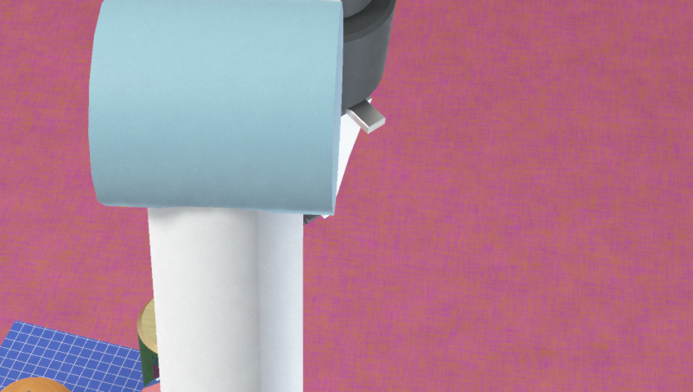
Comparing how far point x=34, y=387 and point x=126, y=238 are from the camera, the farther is point x=126, y=238.
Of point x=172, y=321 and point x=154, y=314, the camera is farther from point x=154, y=314.
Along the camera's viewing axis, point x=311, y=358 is 2.31m out.
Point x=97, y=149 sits 0.56m from the camera.
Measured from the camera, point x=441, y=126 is 2.64m away.
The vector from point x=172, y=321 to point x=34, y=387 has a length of 0.73m.
